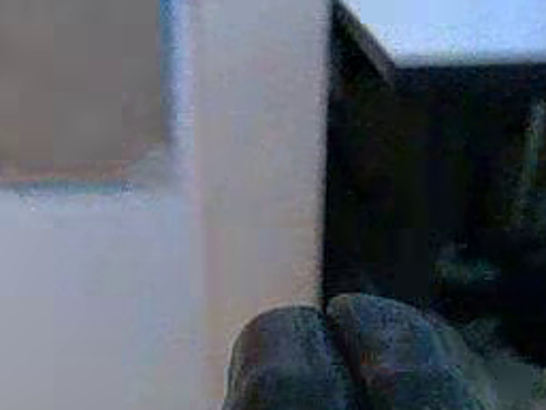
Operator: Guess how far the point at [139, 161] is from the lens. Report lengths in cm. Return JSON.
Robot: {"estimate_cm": 64.2}
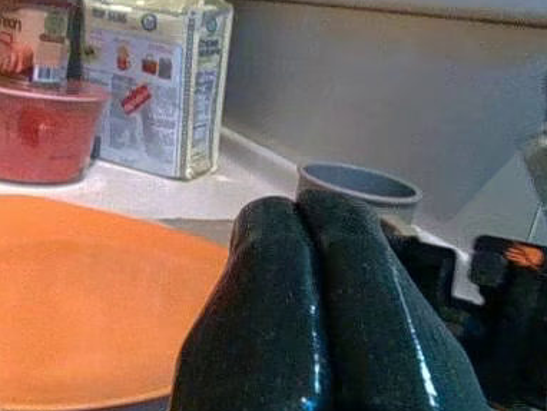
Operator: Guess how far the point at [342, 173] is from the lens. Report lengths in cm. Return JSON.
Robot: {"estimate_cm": 41.5}
